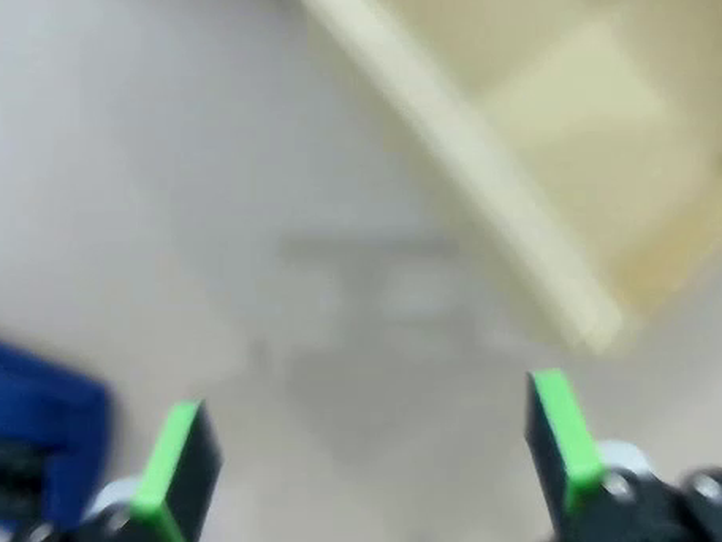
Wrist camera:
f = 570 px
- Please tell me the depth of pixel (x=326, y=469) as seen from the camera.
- Approx. 259 mm
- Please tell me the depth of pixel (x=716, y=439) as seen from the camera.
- Approx. 257 mm
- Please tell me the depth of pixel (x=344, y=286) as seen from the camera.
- Approx. 263 mm
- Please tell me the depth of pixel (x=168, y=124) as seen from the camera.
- Approx. 267 mm
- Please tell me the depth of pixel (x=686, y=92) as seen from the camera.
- Approx. 260 mm
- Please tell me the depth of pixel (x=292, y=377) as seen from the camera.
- Approx. 261 mm
